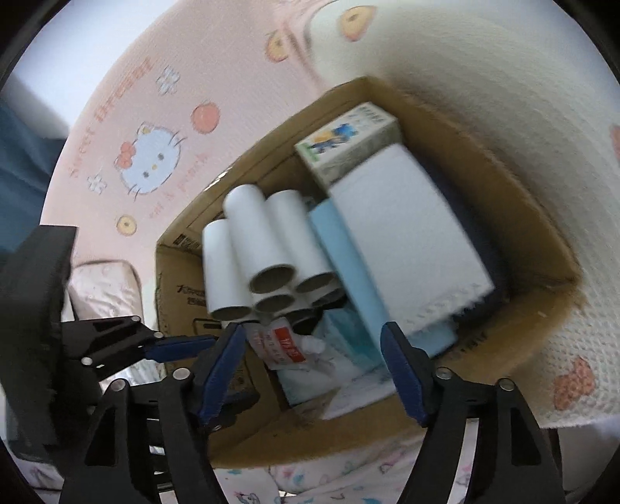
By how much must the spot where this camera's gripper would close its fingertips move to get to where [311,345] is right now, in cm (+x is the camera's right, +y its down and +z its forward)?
(-0.2, 5.0, 9.7)

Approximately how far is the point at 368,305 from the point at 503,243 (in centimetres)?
11.2

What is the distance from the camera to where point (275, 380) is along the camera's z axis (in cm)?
26.0

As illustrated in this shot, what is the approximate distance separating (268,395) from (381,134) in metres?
0.290

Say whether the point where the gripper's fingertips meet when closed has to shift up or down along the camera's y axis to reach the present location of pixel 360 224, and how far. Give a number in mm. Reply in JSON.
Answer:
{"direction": "up", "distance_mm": 63}

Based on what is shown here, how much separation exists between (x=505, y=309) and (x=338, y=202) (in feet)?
0.521

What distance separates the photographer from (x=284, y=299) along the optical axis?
0.228 m

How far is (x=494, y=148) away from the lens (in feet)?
0.337

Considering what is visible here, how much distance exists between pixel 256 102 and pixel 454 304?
0.516 meters

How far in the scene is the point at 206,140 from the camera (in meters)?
0.443

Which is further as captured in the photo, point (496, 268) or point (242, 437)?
point (242, 437)

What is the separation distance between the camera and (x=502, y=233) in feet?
0.400

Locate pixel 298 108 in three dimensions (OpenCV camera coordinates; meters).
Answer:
(-0.030, -0.339, 0.457)

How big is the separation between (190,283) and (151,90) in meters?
0.421

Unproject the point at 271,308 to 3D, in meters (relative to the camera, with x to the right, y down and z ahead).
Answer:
(-0.040, 0.048, 0.226)

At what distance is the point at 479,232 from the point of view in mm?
141

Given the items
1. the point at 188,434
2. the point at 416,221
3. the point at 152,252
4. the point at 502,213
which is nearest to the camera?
the point at 188,434

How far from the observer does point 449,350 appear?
0.481ft

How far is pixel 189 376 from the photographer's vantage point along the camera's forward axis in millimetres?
66

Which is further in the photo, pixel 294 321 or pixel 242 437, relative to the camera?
pixel 294 321

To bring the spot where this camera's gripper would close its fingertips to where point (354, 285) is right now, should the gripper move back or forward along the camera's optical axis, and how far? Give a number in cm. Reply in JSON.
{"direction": "forward", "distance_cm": 5.0}

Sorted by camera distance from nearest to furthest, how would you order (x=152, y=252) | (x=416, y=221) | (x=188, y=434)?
1. (x=188, y=434)
2. (x=416, y=221)
3. (x=152, y=252)

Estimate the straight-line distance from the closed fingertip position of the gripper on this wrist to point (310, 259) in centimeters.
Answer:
7.7

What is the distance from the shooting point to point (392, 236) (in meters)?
0.163

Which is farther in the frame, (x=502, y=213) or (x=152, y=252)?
(x=152, y=252)

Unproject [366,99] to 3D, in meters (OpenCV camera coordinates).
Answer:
(0.053, -0.157, 0.190)

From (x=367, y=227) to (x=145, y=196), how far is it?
54.8 centimetres
